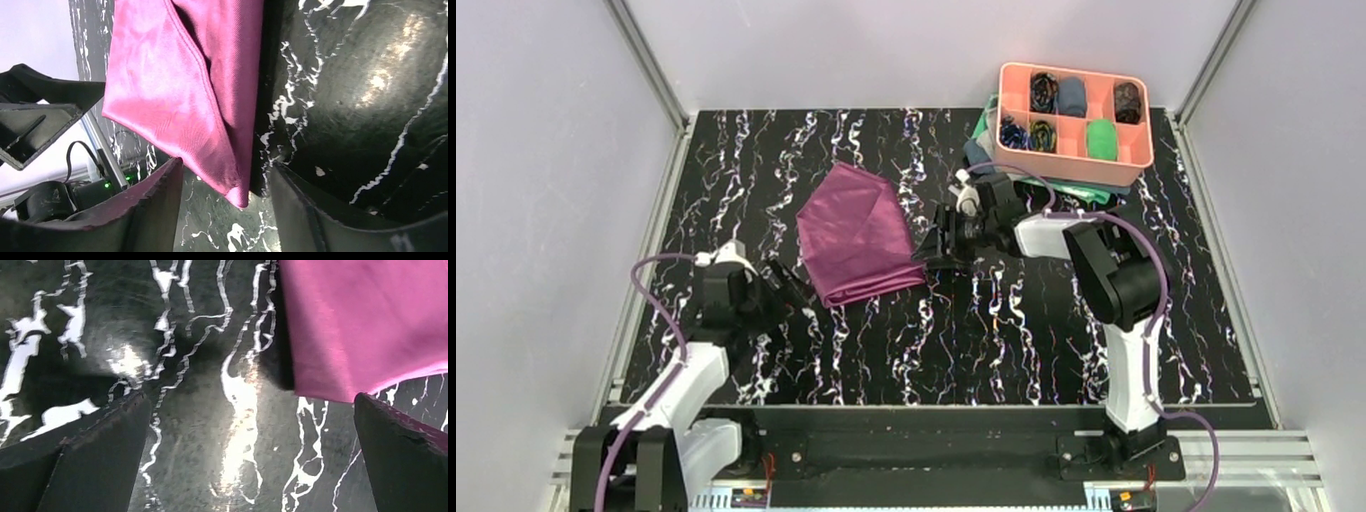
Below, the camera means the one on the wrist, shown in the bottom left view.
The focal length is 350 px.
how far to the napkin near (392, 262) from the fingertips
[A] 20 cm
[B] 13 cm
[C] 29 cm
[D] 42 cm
B
